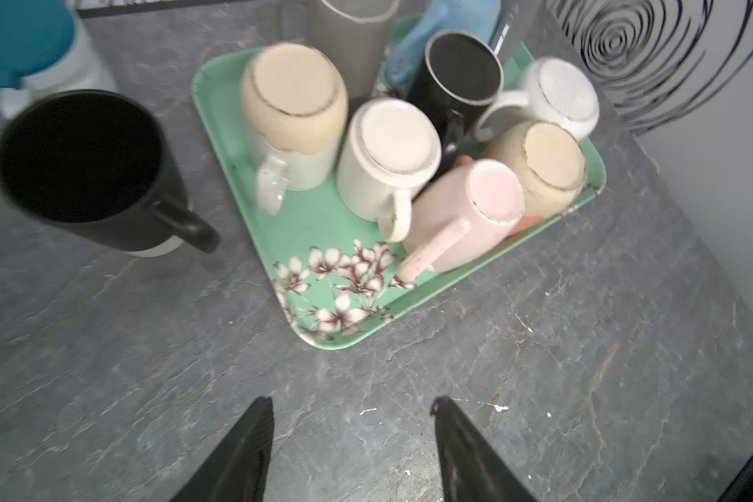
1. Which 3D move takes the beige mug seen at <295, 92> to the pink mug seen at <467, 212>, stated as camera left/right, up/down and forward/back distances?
13.2 cm right, 8.6 cm down, 0.1 cm forward
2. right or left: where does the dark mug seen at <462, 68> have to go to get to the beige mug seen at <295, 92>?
Left
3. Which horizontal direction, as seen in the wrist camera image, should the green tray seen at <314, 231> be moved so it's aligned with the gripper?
Right
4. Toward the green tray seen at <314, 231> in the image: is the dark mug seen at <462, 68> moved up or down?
Down
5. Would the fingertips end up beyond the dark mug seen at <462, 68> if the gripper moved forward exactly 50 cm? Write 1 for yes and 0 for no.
1
